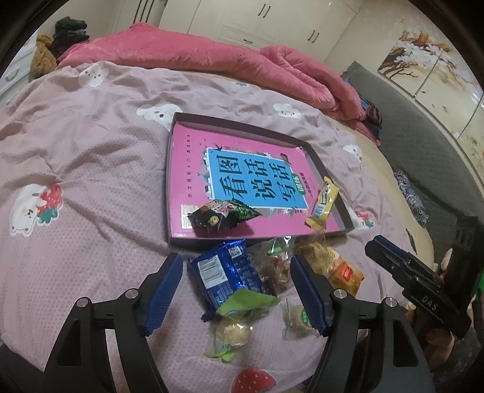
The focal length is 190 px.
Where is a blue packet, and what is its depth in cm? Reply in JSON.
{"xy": [224, 269], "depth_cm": 16.3}
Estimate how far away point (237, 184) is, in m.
0.276
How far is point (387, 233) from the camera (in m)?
0.380
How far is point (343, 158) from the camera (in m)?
0.465
